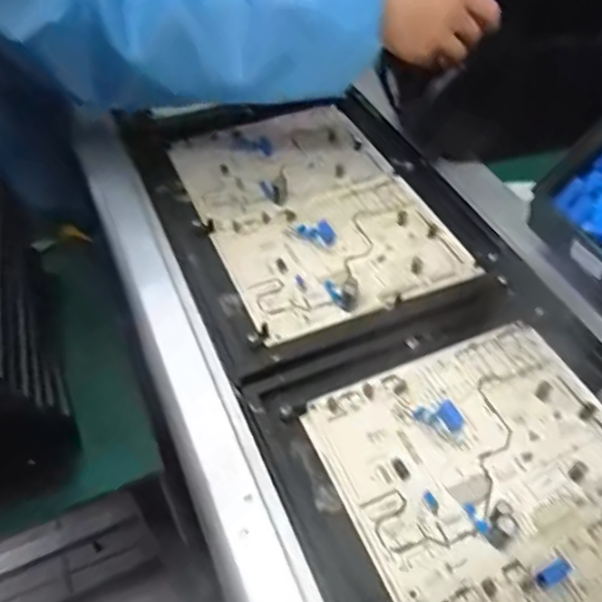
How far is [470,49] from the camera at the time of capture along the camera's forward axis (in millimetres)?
557

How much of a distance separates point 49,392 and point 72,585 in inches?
29.20

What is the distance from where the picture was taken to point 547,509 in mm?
381

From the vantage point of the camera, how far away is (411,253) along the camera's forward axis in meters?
0.536

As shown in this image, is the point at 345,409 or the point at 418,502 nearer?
the point at 418,502

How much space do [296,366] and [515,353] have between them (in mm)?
168

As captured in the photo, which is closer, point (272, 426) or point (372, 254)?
point (272, 426)

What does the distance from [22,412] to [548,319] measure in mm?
416

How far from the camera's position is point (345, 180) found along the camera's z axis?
0.604 m

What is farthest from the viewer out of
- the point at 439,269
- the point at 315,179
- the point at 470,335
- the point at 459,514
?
the point at 315,179

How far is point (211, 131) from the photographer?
66.7cm

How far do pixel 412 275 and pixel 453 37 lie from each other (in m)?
0.220

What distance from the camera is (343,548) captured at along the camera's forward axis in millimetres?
362

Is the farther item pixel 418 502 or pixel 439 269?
pixel 439 269

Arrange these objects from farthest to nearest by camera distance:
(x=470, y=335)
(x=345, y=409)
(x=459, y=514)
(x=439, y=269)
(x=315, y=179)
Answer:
(x=315, y=179) → (x=439, y=269) → (x=470, y=335) → (x=345, y=409) → (x=459, y=514)

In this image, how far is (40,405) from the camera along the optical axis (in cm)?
49.2

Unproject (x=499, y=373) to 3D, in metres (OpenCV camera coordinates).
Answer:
(0.147, 0.054, 0.451)

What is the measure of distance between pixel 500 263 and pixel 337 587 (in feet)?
0.974

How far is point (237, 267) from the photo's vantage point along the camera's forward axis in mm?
518

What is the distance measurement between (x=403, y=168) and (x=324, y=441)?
1.042ft

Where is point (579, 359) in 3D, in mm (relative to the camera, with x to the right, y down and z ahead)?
(208, 44, 454)

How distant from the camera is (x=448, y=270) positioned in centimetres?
52.2

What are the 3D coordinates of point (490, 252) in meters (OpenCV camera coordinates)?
(0.162, -0.042, 0.523)
